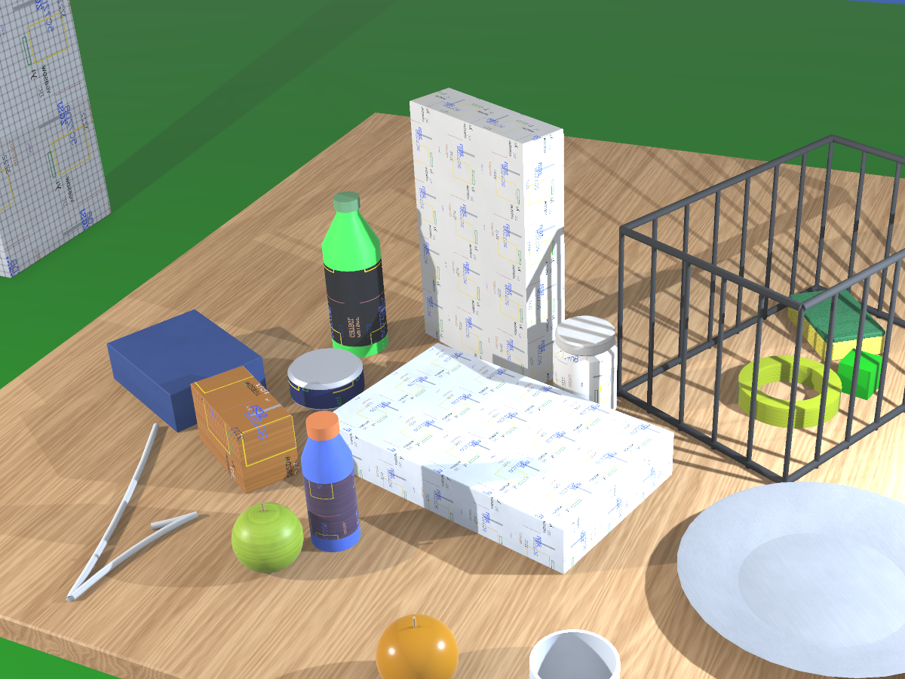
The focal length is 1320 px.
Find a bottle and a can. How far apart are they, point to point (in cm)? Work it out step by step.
Bottle: pixel (354, 281), depth ~ 150.9 cm
Can: pixel (326, 379), depth ~ 145.7 cm
Difference across the image ~ 11.4 cm
Depth difference = 150.9 - 145.7 = 5.2 cm
Total distance = sqrt(difference across the image**2 + depth difference**2) = sqrt(11.4**2 + 5.2**2) = 12.5 cm
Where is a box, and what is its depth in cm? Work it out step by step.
Position in the image: (504, 453)
Edges: (349, 401), (633, 509)
Apparent span = sqrt((633 - 349)**2 + (509 - 401)**2) = 304 px
True span ~ 31.8 cm
Depth = focal length * true span / apparent span = 1320 * 31.8 / 304 = 138.1 cm
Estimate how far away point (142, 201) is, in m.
3.94
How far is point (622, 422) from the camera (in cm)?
132.6
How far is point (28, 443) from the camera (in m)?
1.44
